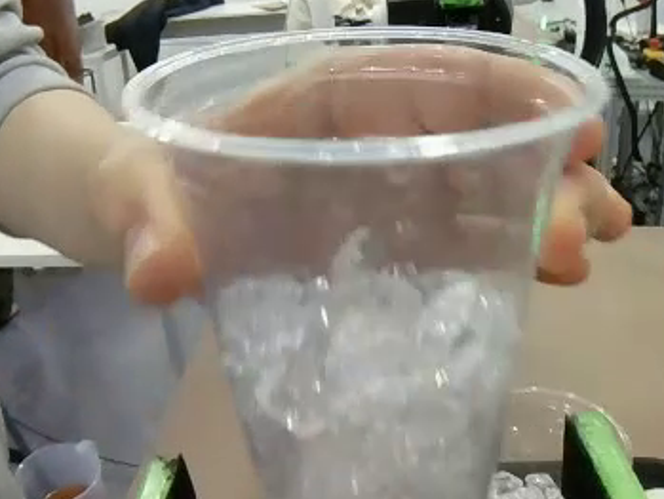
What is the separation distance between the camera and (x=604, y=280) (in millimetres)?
654

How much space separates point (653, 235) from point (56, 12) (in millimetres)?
765

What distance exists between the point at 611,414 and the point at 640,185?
2156 millimetres

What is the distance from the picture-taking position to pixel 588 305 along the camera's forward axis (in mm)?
614

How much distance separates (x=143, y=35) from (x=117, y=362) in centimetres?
154.2

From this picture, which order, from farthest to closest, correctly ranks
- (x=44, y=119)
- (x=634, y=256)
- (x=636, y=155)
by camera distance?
1. (x=636, y=155)
2. (x=634, y=256)
3. (x=44, y=119)

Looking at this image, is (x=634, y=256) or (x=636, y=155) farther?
(x=636, y=155)

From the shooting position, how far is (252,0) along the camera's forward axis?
133.36 inches

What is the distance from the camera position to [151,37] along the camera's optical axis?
2.912 m

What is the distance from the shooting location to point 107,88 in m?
3.181

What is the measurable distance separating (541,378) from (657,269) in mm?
240

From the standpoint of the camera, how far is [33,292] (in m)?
2.564

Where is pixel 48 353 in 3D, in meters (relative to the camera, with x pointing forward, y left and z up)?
(2.196, 0.965, -0.353)

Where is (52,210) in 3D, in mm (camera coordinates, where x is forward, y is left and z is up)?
(319, 137, 19)

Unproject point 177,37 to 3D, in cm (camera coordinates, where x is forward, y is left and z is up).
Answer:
(294.6, 69.7, 94.8)

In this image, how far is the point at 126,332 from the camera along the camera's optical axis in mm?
2292

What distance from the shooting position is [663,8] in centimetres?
210.2

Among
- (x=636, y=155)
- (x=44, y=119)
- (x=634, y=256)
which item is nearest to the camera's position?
(x=44, y=119)

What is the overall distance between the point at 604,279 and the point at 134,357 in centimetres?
178.0

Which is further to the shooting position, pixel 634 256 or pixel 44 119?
pixel 634 256

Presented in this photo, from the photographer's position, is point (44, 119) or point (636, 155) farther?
point (636, 155)

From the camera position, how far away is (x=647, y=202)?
2.382m

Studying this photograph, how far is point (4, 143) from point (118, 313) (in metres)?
2.187
